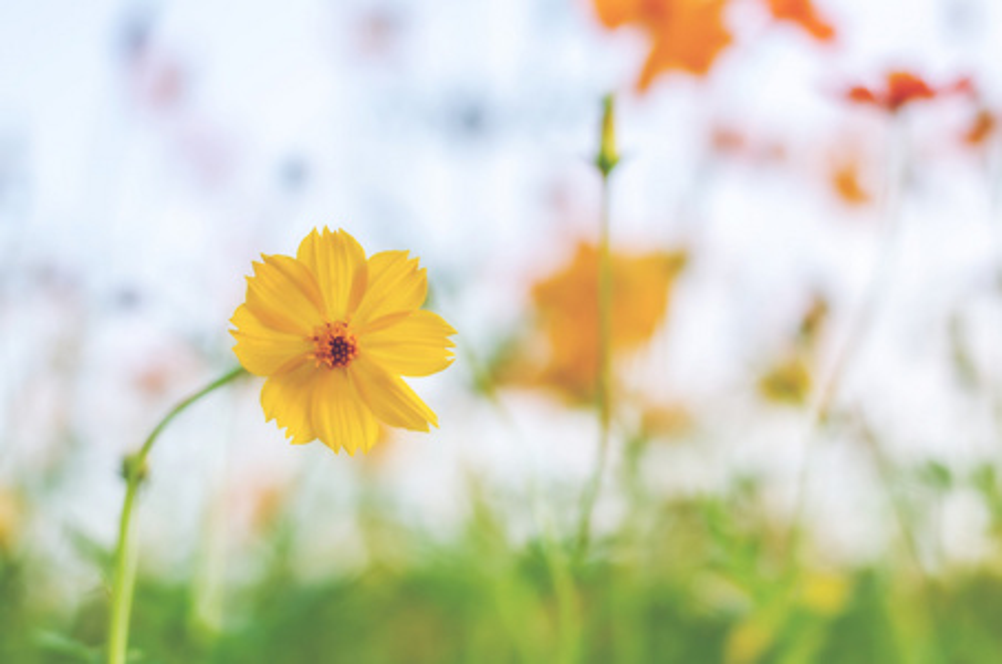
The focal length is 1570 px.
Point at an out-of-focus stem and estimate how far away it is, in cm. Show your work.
Location: (604, 326)
Edges: (582, 556), (609, 96)
Size in the image = sqrt((609 - 582)**2 + (556 - 96)**2) = 461 px
Actual size ~ 12.9 cm
Depth = focal length * actual size / size in the image = 1570 * 12.9 / 461 = 43.9 cm
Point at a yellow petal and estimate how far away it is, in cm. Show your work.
Location: (412, 344)
Edges: (361, 350), (452, 341)
Size in the image = sqrt((452 - 361)**2 + (350 - 341)**2) = 91 px
Actual size ~ 2.1 cm
Depth = focal length * actual size / size in the image = 1570 * 2.1 / 91 = 36.2 cm
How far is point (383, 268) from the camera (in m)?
0.355
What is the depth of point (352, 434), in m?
0.359
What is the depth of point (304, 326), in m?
0.362
